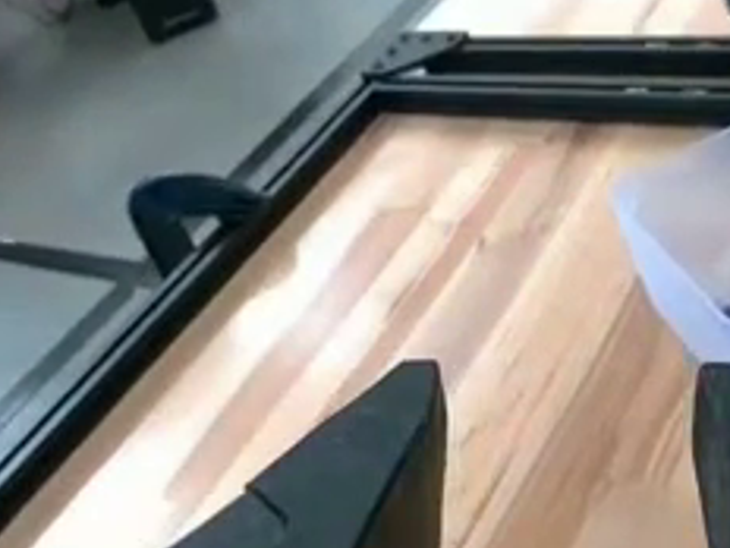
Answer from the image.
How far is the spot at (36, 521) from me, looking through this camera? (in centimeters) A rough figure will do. 52 cm
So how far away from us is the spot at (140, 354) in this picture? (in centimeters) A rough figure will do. 59 cm
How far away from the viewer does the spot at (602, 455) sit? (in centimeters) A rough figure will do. 43 cm
